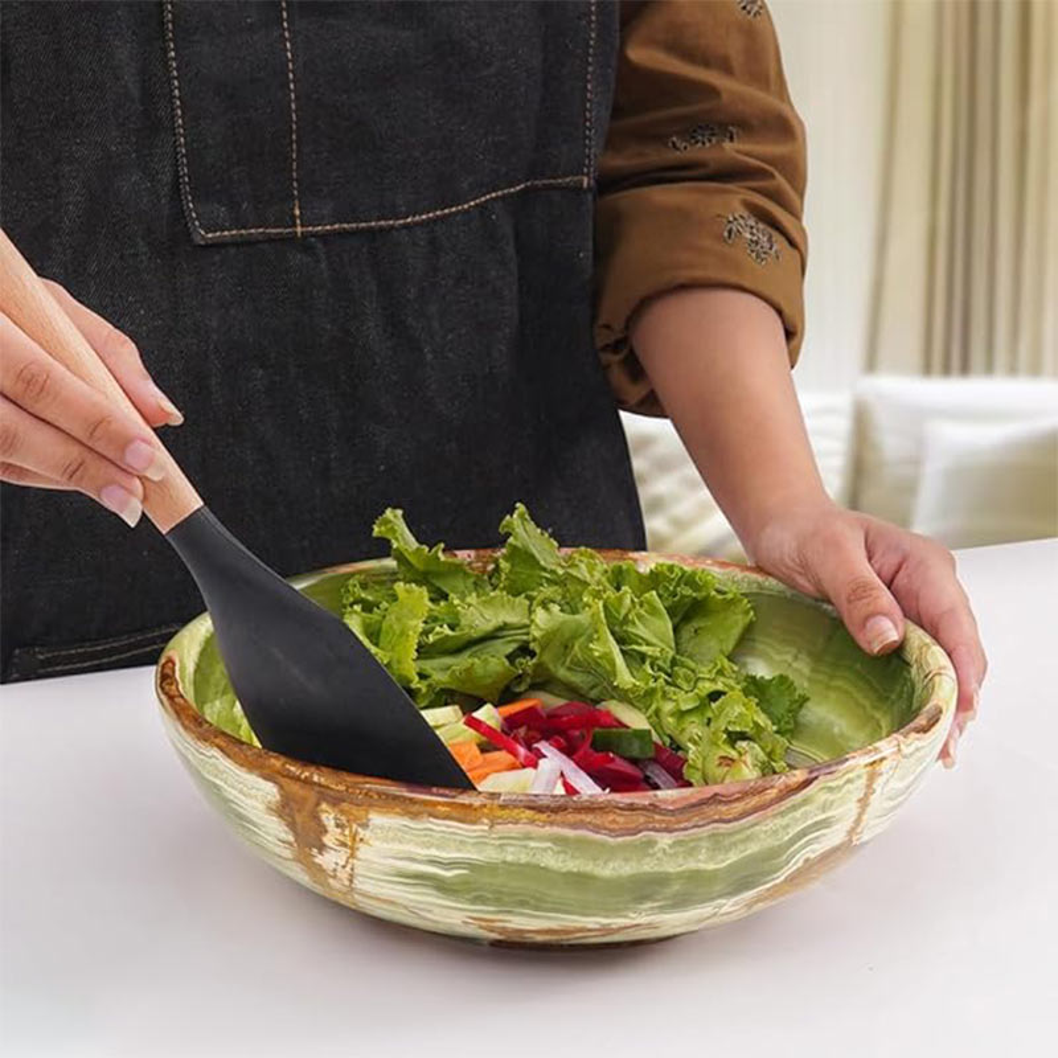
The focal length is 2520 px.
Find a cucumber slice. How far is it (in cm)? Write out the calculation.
Position in the image: (623, 742)
Edge pixels: (591, 737), (652, 746)
Size in the image = sqrt((652 - 591)^2 + (746 - 737)^2) = 62 px
Real size ≈ 2.6 cm
Depth = focal length * real size / size in the image = 2520 * 2.6 / 62 = 105.7 cm
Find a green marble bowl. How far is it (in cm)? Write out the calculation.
Position in the image: (587, 836)
Edge pixels: (230, 823), (925, 770)
Size in the image = sqrt((925 - 230)^2 + (823 - 770)^2) = 697 px
Real size ≈ 25.6 cm
Depth = focal length * real size / size in the image = 2520 * 25.6 / 697 = 92.6 cm
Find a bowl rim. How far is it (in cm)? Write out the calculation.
Position in the image: (571, 806)
Edge pixels: (175, 720), (955, 700)
Size in the image = sqrt((955 - 175)^2 + (720 - 700)^2) = 780 px
Real size ≈ 28.8 cm
Depth = focal length * real size / size in the image = 2520 * 28.8 / 780 = 93.0 cm
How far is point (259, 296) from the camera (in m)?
1.384
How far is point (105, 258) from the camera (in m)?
1.337
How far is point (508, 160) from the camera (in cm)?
144.8
